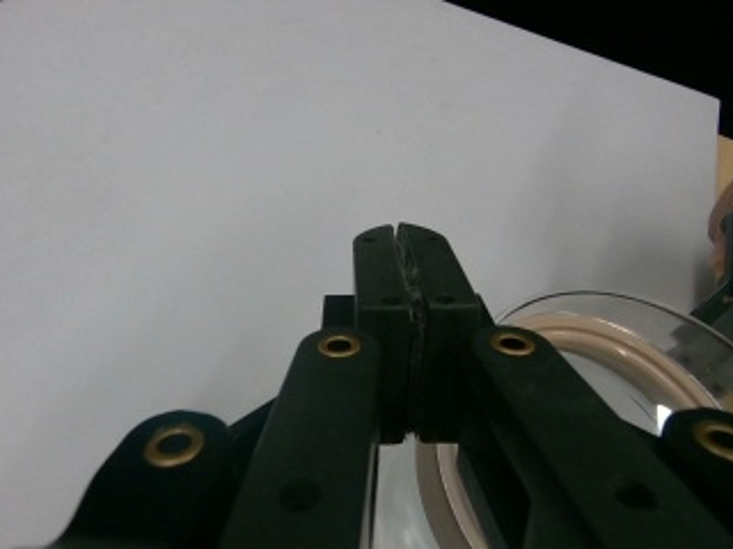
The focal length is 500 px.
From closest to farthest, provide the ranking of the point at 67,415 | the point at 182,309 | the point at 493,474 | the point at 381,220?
the point at 493,474
the point at 67,415
the point at 182,309
the point at 381,220

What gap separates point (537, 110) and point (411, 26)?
13.7cm

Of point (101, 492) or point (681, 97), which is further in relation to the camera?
point (681, 97)

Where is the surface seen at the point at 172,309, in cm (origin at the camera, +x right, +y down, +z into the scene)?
(-8.8, 1.6, 22.3)

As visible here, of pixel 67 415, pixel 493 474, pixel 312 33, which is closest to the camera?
pixel 493 474

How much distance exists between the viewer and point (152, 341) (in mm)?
213

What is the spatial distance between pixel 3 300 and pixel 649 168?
1.294 ft

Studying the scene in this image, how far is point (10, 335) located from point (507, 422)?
21.7 centimetres

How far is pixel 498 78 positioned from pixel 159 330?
0.321 meters

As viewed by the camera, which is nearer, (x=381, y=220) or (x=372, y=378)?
(x=372, y=378)

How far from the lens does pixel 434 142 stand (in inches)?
13.04

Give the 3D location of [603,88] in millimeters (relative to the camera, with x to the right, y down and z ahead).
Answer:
(196, -154, 411)

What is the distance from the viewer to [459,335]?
8.5 centimetres

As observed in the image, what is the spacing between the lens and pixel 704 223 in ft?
1.073

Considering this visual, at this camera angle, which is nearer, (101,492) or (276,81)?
(101,492)

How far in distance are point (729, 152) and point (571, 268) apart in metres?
0.214

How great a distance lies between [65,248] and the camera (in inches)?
9.17

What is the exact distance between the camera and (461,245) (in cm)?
27.9

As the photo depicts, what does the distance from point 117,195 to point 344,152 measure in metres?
0.133

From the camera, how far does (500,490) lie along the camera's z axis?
0.072 m

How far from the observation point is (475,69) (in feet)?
1.310

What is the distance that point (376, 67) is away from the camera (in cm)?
37.7

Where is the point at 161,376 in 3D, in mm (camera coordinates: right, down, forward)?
(-85, 42, 204)
